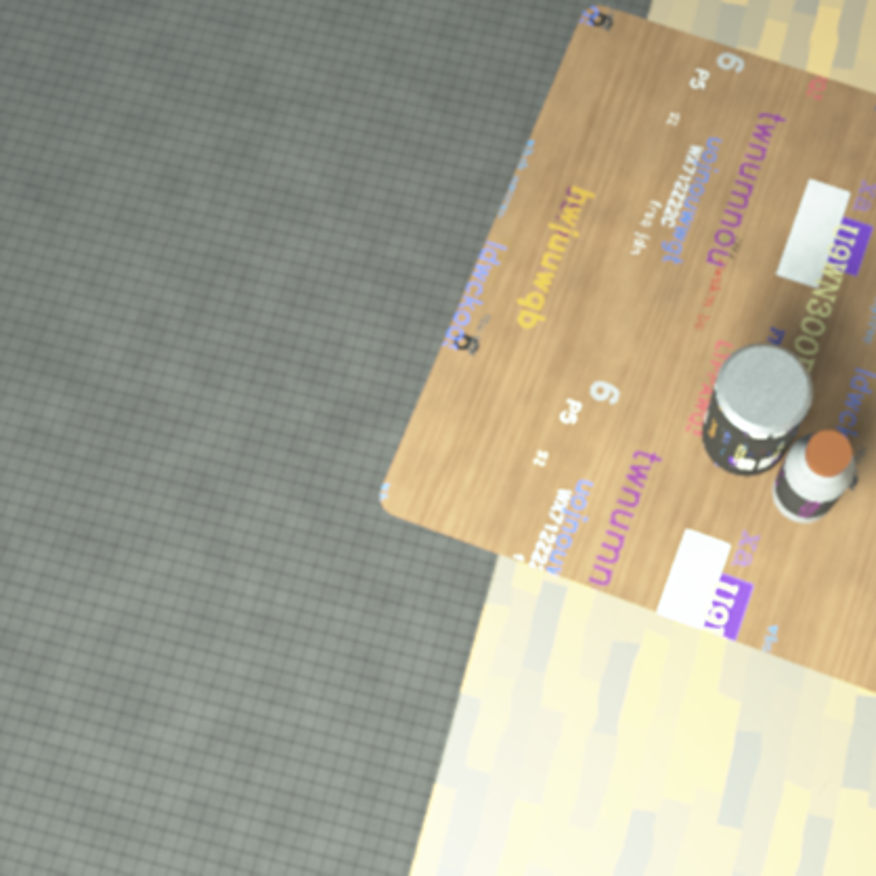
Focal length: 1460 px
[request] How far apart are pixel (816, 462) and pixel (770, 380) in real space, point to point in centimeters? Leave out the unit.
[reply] 6.3
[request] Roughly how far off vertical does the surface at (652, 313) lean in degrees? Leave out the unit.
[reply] 90
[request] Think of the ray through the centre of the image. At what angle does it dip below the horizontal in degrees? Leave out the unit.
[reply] 73
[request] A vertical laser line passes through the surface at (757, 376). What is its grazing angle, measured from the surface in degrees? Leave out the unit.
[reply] 90
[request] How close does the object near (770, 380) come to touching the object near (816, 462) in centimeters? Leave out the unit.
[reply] 0.5
